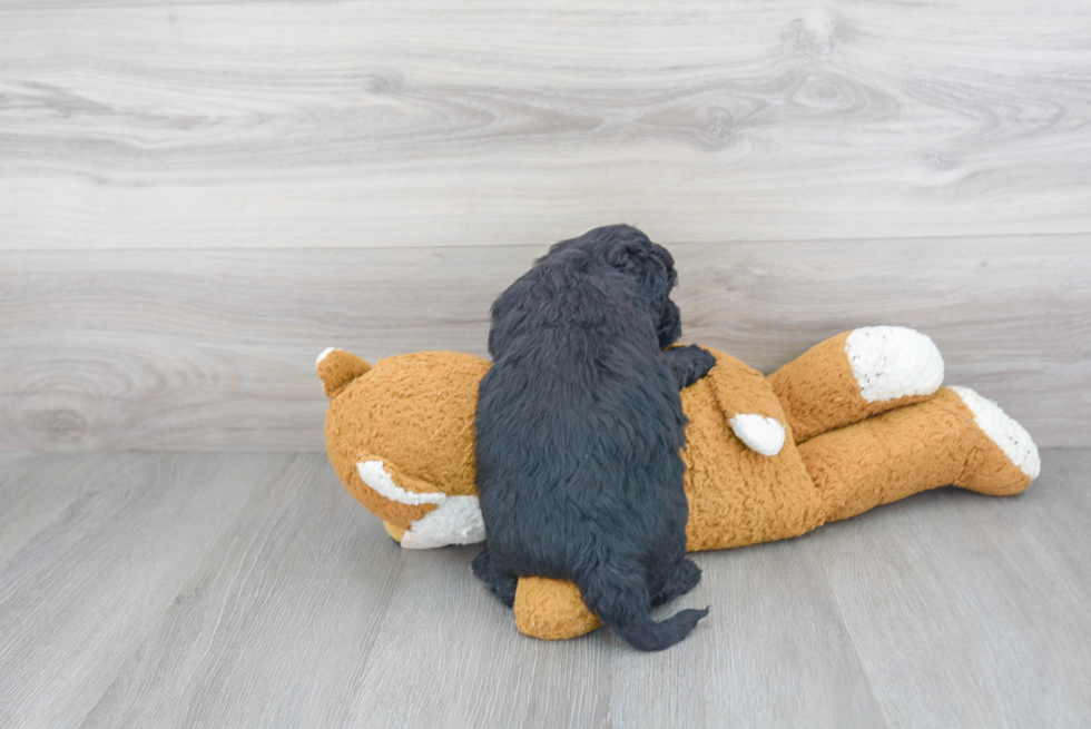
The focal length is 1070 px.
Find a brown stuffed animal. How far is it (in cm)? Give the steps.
Pixel: (729, 454)
Opposite edges: (334, 460), (1030, 437)
Size in the image = √((1030 - 334)² + (460 - 437)²) = 696 px
Real size ≈ 55.0 cm
Distance from the camera = focal length · real size / size in the image = 1070 · 55.0 / 696 = 84.6 cm
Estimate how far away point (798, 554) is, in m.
0.84
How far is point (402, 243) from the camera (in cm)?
98.5
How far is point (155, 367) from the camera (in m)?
1.06
